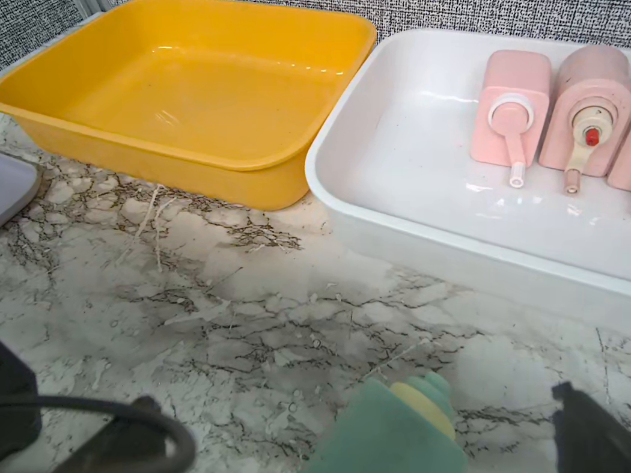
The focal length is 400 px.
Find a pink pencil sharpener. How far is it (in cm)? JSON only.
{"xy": [518, 74], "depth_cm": 33.8}
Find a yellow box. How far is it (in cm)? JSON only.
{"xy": [189, 91], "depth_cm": 51.0}
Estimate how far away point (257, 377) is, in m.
0.271
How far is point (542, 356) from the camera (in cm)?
26.5
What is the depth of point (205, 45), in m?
0.547
